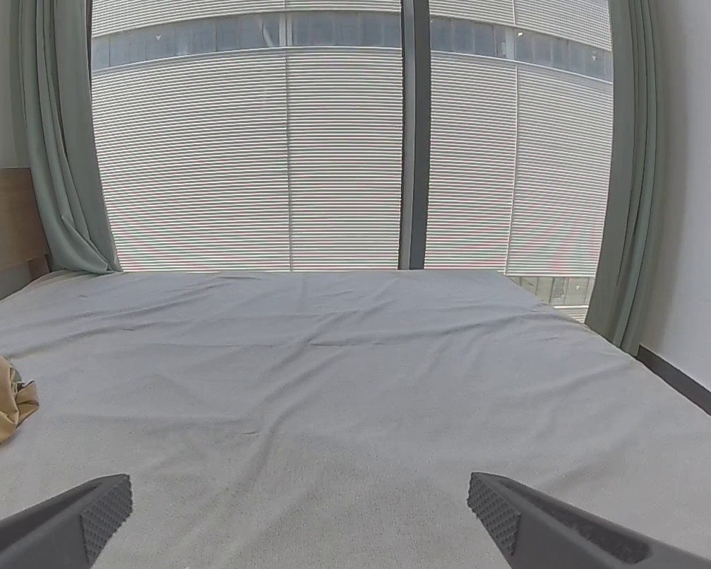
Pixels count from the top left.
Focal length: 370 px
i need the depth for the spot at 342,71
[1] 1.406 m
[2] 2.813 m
1

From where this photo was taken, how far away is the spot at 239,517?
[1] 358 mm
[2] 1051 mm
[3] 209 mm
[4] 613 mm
1

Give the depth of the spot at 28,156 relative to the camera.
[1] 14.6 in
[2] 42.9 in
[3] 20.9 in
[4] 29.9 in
2

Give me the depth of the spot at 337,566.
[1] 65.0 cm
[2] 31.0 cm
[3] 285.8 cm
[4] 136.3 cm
2

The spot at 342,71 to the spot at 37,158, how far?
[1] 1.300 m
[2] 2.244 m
1

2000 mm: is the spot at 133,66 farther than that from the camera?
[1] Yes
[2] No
2

